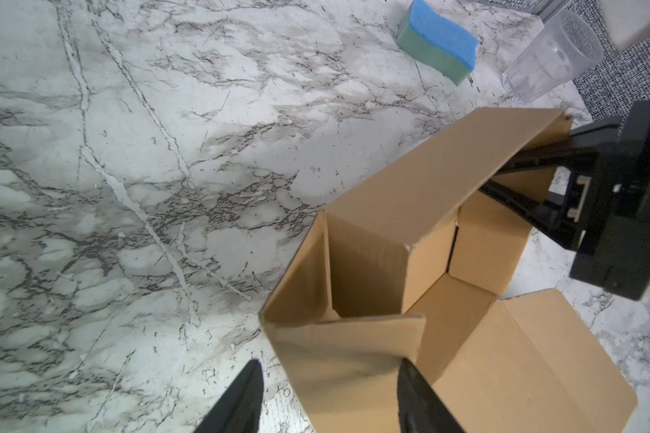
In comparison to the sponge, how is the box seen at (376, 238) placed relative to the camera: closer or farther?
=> closer
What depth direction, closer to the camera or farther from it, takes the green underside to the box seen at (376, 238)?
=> closer
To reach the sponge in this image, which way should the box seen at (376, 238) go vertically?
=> up
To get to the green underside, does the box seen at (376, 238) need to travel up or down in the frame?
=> up
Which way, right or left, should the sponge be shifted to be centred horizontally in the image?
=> left
